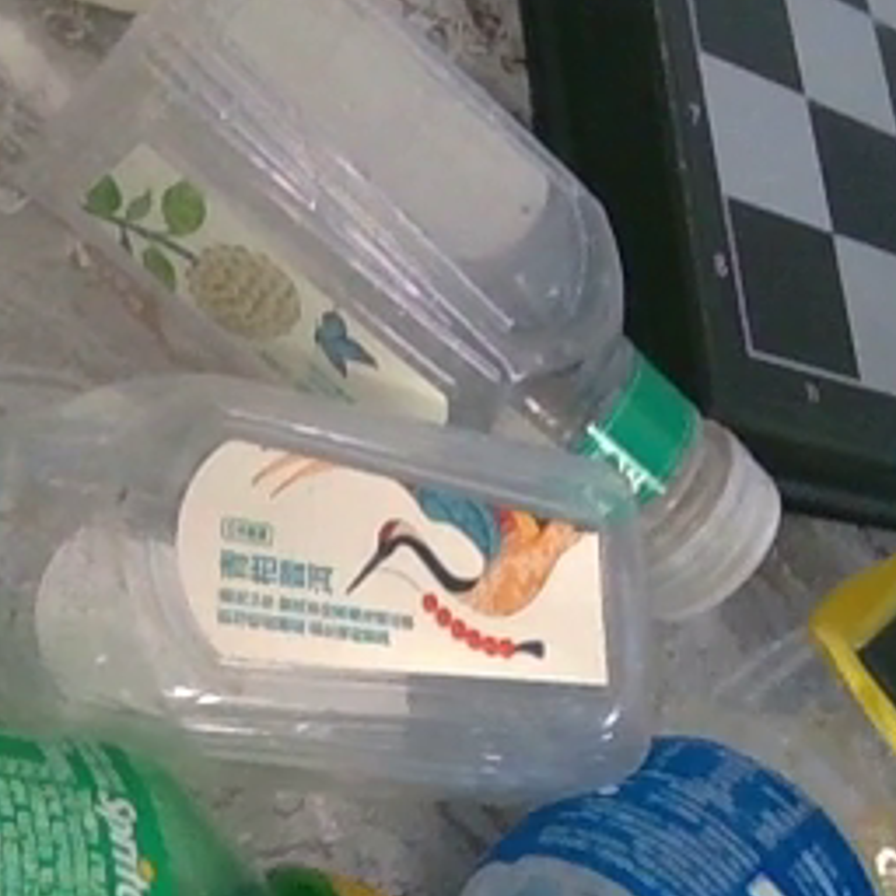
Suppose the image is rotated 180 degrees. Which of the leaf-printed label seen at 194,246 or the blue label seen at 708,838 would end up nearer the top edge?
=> the blue label
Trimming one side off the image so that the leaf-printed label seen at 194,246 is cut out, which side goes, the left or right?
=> left
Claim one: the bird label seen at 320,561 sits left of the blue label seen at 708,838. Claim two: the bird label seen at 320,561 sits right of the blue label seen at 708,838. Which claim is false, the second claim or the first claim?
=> the second claim
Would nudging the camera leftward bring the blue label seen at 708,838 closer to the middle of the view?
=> no
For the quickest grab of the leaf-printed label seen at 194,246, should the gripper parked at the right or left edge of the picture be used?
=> left
